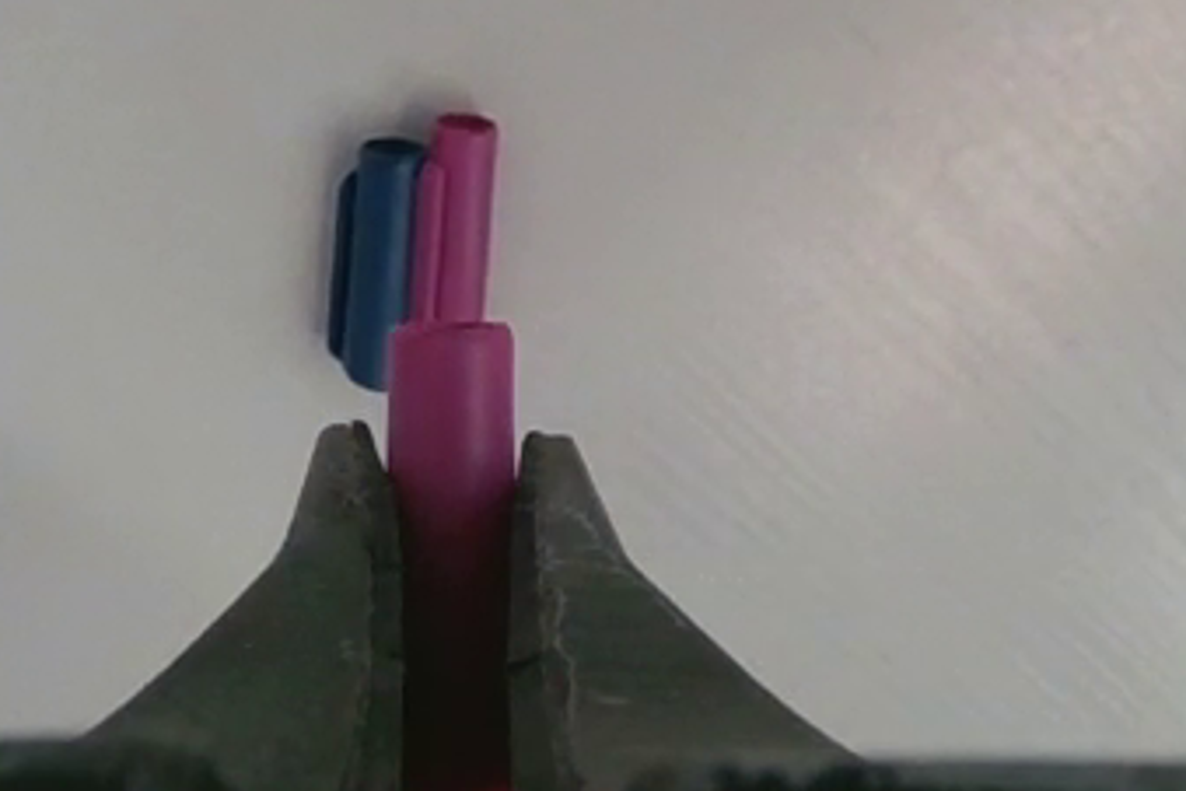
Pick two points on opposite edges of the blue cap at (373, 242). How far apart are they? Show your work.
True size ≈ 4.2 cm
Endpoints: (358, 381), (385, 138)
Size in the image = √((385 − 358)² + (381 − 138)²) = 244 px
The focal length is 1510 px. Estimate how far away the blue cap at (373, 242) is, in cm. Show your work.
Depth = focal length × true size ÷ size in the image = 1510 × 4.2 ÷ 244 = 26.0 cm
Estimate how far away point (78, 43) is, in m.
0.238
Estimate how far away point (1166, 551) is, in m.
0.288
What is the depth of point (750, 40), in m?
0.245
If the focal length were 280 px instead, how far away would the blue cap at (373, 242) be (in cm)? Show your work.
Depth = focal length × true size ÷ size in the image = 280 × 4.2 ÷ 244 = 4.8 cm
